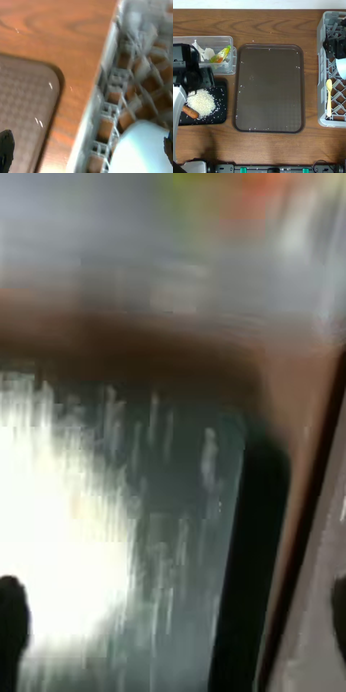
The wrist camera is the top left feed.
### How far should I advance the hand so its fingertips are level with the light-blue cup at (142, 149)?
45 millimetres

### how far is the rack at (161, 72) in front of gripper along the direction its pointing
196 millimetres

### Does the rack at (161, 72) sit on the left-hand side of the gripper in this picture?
no

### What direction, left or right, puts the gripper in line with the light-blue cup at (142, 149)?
right

